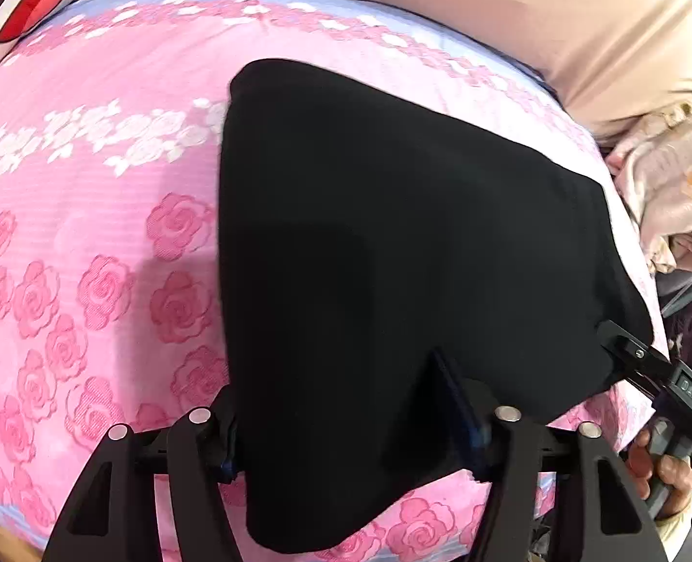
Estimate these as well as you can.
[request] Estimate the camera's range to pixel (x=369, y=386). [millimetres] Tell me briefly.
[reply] Measured from the camera, pixel (x=369, y=386) is 102 millimeters away.
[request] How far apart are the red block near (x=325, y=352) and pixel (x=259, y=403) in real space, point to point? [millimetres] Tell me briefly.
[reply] I can't answer that: there isn't a red block in the photo.
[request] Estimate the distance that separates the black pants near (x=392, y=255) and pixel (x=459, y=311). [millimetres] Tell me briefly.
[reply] Straight-line distance, the black pants near (x=392, y=255) to pixel (x=459, y=311): 41 millimeters.
